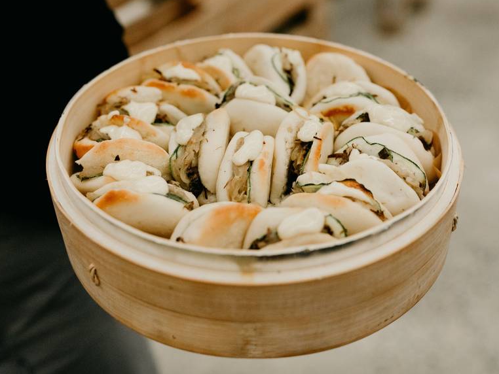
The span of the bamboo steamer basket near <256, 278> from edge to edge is 0.268 m.
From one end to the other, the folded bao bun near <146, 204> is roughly 0.080 m.
